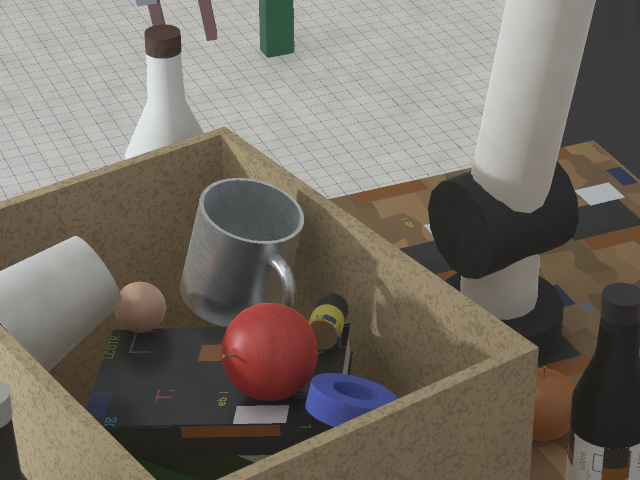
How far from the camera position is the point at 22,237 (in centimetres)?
146.0

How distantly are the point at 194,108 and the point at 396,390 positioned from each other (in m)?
2.20

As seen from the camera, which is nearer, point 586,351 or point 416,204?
point 586,351

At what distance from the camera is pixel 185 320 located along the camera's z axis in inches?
63.16

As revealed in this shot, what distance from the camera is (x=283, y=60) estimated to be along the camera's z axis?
375.6 cm

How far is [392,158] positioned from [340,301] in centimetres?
201.8

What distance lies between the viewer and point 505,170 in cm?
153.6

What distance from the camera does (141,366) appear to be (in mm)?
1386

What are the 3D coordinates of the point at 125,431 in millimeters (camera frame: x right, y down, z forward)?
(-140, 138, 1323)

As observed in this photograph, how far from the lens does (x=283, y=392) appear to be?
1303 millimetres

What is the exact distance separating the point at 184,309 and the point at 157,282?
0.04 m

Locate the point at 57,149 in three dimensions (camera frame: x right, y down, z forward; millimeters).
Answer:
(-493, -170, 3442)

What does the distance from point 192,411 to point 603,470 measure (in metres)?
0.31

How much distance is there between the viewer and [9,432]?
110.2cm

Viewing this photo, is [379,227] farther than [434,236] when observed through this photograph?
Yes

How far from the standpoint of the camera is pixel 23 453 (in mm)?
1313

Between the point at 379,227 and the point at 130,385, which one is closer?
the point at 130,385
